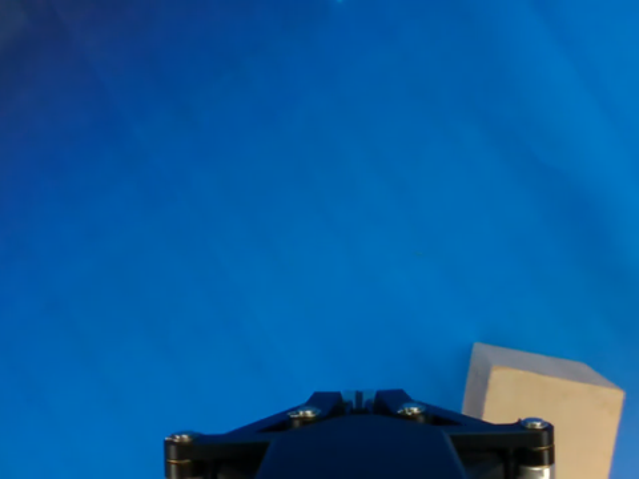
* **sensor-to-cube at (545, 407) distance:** 25.9 centimeters
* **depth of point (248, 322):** 33.8 centimeters
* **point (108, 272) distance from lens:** 34.8 centimeters
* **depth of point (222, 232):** 33.9 centimeters
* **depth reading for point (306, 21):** 33.2 centimeters
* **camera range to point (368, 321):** 32.9 centimeters
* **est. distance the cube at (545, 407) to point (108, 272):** 24.2 centimeters
